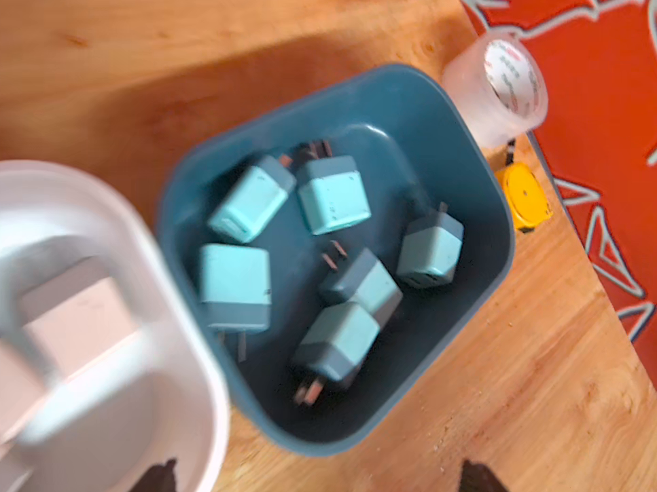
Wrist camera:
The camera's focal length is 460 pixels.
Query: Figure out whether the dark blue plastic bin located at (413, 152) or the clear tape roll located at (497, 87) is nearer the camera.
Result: dark blue plastic bin
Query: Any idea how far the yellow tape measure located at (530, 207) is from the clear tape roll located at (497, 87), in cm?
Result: 11.3
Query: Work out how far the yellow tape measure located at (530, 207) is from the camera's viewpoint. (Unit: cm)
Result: 43.8
